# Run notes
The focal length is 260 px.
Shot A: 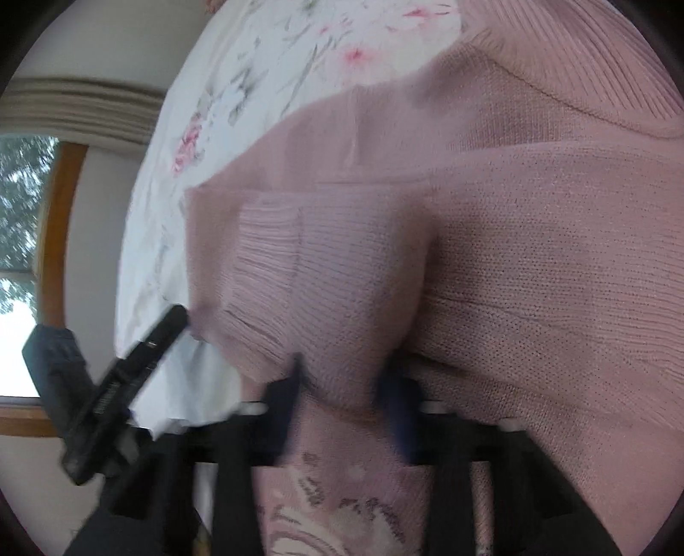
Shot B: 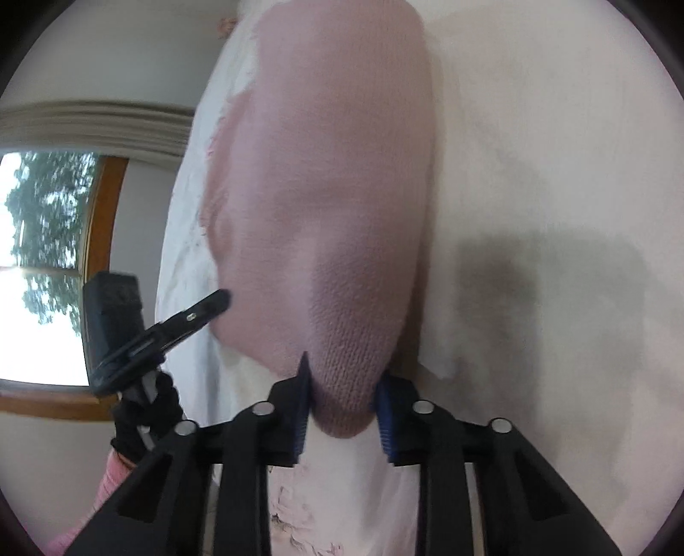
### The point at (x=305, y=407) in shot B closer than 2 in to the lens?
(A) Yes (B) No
(B) No

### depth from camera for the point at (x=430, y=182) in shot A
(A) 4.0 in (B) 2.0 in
(A) 4.0 in

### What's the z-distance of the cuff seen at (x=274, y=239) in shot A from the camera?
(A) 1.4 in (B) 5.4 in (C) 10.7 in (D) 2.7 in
(B) 5.4 in

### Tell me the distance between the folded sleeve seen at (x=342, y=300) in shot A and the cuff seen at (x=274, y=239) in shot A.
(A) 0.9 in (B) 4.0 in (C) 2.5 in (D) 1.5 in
(C) 2.5 in

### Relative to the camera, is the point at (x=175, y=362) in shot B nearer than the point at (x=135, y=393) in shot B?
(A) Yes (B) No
(B) No

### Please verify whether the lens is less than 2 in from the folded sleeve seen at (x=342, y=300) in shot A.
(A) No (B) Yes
(A) No

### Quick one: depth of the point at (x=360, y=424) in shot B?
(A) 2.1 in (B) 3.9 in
(B) 3.9 in

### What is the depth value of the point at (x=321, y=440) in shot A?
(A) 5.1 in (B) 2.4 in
(A) 5.1 in

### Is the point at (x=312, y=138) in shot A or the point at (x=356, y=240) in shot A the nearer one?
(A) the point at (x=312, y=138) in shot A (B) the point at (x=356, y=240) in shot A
(B) the point at (x=356, y=240) in shot A

